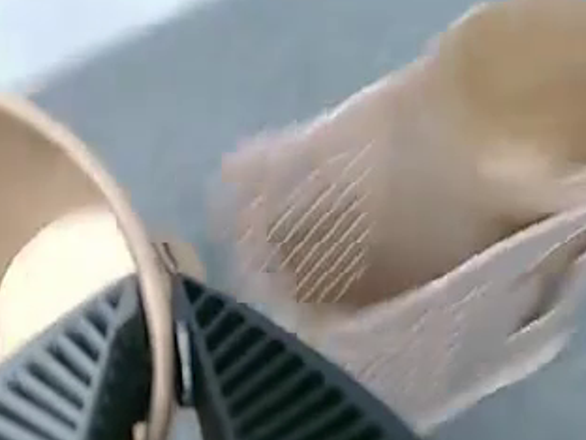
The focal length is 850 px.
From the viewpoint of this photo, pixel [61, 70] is 544 mm away.
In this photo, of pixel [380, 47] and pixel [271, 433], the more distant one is pixel [380, 47].
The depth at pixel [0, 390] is 98 mm.
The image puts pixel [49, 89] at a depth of 537 mm.
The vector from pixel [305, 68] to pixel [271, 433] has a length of 448 mm.
